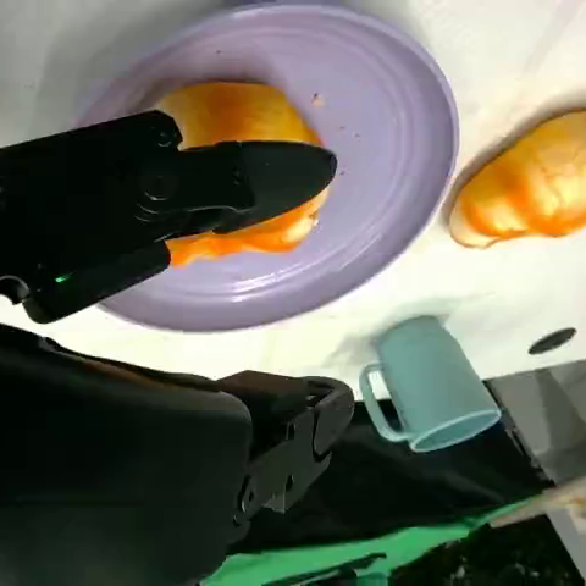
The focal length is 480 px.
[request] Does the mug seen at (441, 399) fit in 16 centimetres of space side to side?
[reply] Yep
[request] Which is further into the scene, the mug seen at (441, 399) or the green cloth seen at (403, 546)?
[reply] The green cloth
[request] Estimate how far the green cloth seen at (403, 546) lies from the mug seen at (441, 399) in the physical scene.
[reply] Approx. 747 millimetres
